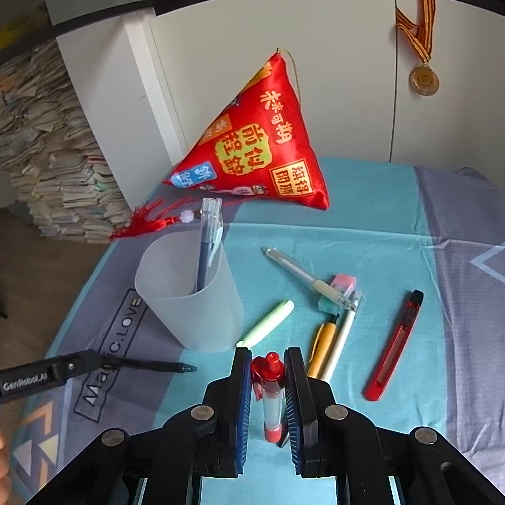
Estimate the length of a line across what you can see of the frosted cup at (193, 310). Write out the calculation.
Actual size ≈ 11.3 cm
Edge pixels: (168, 233), (207, 352)
Apparent size = √((207 - 168)² + (352 - 233)²) = 125 px
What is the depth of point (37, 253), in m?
1.298
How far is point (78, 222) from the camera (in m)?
1.174
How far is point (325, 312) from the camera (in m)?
0.281
